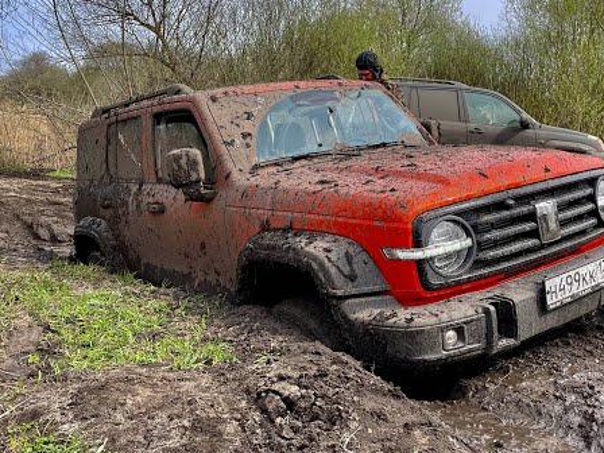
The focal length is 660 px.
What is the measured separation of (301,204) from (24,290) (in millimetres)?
2264

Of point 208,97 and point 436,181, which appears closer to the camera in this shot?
point 436,181

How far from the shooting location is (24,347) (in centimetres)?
366

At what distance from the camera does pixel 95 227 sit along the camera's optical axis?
563cm

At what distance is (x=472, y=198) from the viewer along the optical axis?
10.6ft

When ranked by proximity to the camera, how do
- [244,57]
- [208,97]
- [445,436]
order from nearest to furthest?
[445,436]
[208,97]
[244,57]

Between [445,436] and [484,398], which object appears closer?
[445,436]

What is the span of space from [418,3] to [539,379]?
1761cm

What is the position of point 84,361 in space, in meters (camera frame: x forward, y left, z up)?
(3.41, 1.09, -0.68)

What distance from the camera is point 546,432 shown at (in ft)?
10.1

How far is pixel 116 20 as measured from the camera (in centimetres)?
1471

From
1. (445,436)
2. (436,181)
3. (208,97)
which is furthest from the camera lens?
(208,97)

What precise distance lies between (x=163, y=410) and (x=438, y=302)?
1333mm

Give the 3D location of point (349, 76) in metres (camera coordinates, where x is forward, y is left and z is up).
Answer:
(16.48, -1.19, 3.73)

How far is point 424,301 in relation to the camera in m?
3.13

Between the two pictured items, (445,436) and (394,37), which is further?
(394,37)

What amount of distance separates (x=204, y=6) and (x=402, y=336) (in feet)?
43.6

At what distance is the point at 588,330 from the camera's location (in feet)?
13.7

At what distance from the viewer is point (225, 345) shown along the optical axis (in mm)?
3503

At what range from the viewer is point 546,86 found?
599 inches

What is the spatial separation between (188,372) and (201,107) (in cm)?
185

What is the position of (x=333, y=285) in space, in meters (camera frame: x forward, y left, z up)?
(3.17, -0.15, -0.28)

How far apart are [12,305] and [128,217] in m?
1.14
